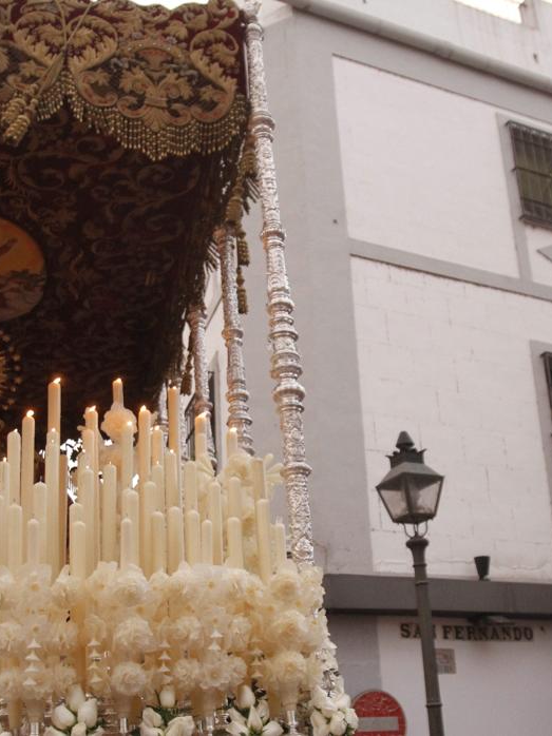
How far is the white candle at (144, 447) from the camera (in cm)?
346.9
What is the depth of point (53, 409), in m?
3.604
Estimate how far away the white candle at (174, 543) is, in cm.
328.3
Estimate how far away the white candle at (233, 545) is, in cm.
332.8
